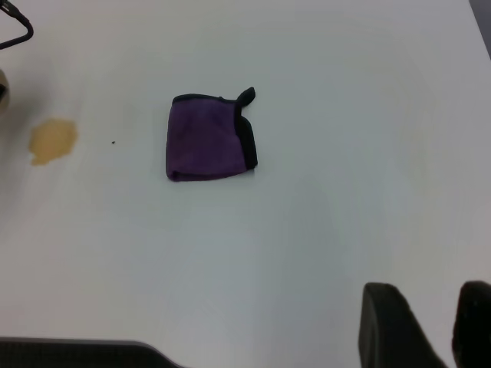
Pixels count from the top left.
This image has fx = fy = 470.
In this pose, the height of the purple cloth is 0.018m.
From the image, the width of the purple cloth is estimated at 0.106m.
